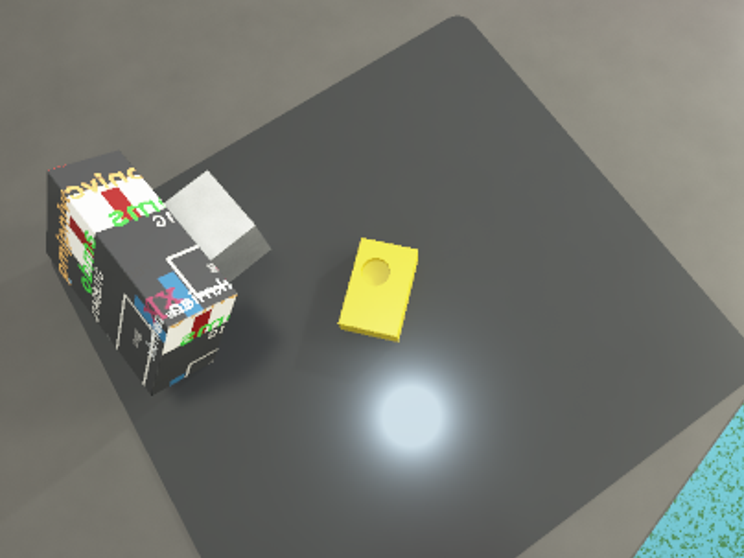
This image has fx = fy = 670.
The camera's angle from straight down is 17 degrees.
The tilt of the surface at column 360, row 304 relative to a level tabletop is 0 degrees.
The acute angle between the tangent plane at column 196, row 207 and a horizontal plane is 0 degrees.
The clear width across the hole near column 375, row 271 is 2 centimetres.
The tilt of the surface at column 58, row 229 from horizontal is 58 degrees.
